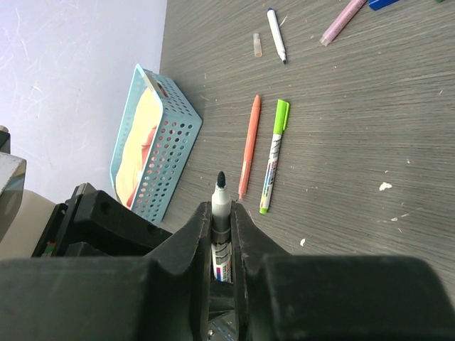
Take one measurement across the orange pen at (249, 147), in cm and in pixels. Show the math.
Actual size ~ 14.2 cm
Opposite edges: (241, 198), (258, 95)
Apparent size = sqrt((258 - 241)**2 + (198 - 95)**2) = 104 px
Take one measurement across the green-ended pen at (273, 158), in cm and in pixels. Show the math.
Actual size ~ 13.7 cm
Opposite edges: (264, 213), (284, 101)
Apparent size = sqrt((284 - 264)**2 + (213 - 101)**2) = 114 px
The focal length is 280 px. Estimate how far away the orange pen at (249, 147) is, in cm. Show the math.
Distance from the camera = focal length * actual size / apparent size = 280 * 14.2 / 104 = 38.2 cm
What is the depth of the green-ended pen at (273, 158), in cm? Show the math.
Distance from the camera = focal length * actual size / apparent size = 280 * 13.7 / 114 = 33.6 cm
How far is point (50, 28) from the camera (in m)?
0.610
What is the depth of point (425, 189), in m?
0.212
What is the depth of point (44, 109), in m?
0.626
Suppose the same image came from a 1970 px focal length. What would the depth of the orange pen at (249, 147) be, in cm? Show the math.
Distance from the camera = focal length * actual size / apparent size = 1970 * 14.2 / 104 = 269.0 cm
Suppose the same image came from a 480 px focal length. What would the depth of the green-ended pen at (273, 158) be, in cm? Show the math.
Distance from the camera = focal length * actual size / apparent size = 480 * 13.7 / 114 = 57.7 cm
